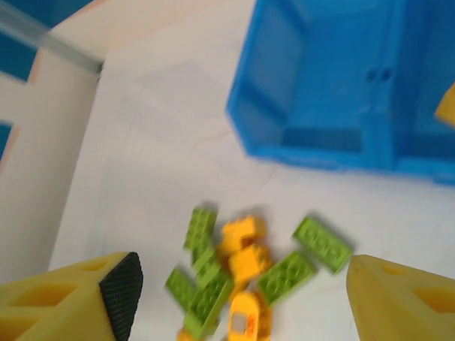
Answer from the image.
<question>If this photo were printed on thin paper and viewed from the front, which side would the blue bin seen at (349,63) be on, left or right?</question>
<answer>right</answer>
<question>Would the blue bin seen at (349,63) appear on the right or left if this photo were shown unmirrored?</question>
<answer>right</answer>
